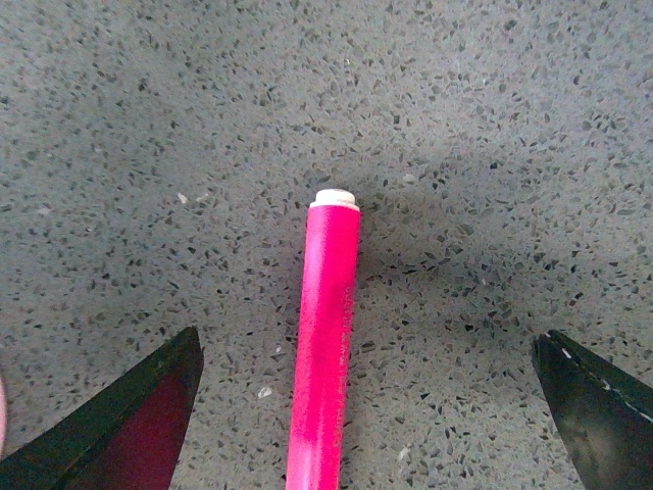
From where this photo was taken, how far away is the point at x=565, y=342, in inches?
Looks like 3.5 inches.
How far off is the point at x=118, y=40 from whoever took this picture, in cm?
14.3 centimeters from the camera.
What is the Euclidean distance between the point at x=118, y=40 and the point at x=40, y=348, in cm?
11.1 centimeters
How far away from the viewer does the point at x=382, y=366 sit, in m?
0.127 meters or so.
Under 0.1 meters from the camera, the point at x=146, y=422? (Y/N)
Y
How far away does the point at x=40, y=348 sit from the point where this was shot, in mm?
Somewhere near 136 millimeters.
